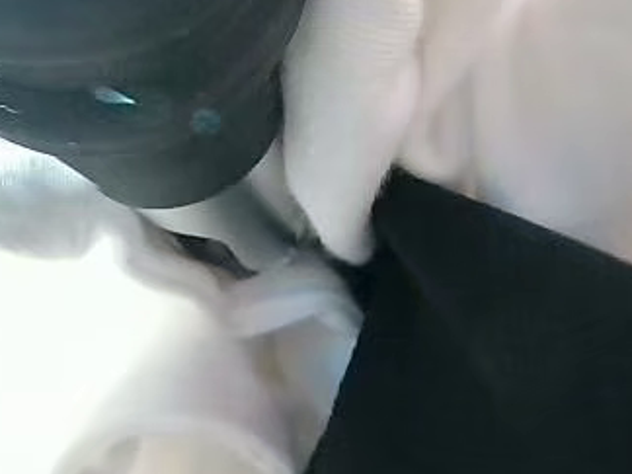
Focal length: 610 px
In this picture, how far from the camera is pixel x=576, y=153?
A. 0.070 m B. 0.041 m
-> A
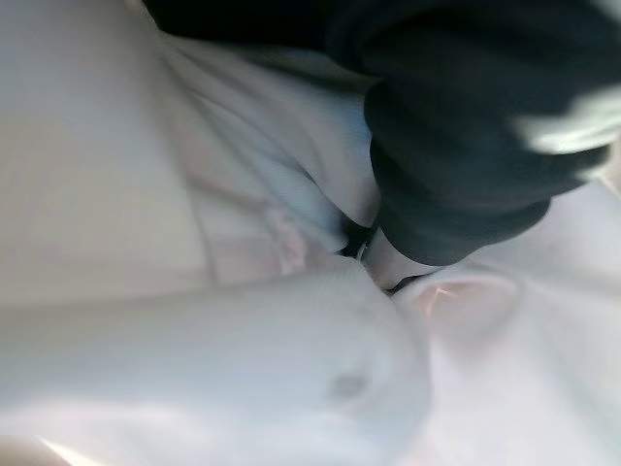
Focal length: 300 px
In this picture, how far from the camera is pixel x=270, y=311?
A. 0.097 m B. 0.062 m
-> A
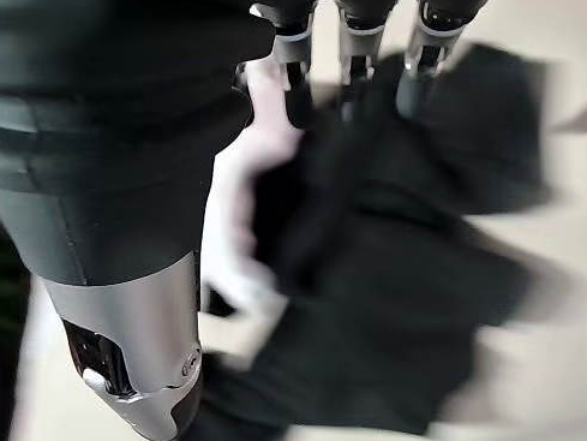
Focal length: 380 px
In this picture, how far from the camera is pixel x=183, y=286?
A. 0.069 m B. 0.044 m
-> A
